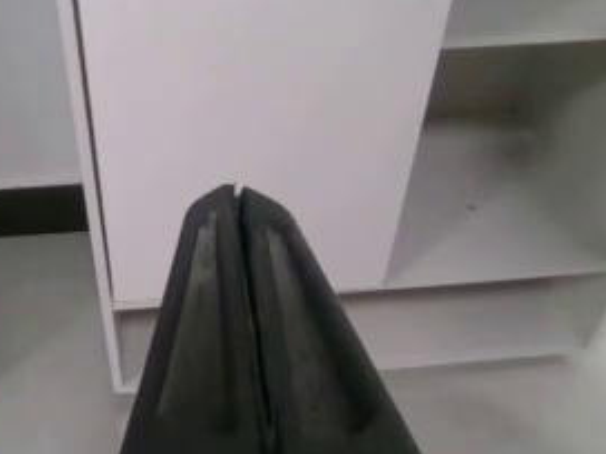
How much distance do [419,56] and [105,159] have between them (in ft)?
0.77

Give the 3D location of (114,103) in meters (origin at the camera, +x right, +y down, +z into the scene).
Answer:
(-0.133, -0.086, 0.497)

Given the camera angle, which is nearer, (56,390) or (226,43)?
(226,43)

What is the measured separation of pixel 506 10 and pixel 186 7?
29.7 centimetres

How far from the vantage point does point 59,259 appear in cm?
83.3

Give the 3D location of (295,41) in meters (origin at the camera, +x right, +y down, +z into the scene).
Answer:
(-0.008, -0.124, 0.496)

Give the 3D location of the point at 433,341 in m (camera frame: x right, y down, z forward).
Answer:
(0.130, 0.120, 0.782)

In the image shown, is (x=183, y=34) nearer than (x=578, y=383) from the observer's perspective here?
Yes

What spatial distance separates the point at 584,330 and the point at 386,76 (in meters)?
0.40

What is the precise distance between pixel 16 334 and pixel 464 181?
50.0 centimetres

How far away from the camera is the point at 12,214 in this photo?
2.751 ft

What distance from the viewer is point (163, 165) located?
540 millimetres

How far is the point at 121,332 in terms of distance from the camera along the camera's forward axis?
2.258 ft

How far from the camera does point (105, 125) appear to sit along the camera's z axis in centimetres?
50.8

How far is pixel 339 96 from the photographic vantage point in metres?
0.53

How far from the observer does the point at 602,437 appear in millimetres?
753

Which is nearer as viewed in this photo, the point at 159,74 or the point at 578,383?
the point at 159,74

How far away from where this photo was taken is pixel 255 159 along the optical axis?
1.818ft

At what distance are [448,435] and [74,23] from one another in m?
0.52

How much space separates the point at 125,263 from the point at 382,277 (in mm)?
227

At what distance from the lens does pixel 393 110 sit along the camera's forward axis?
0.55m
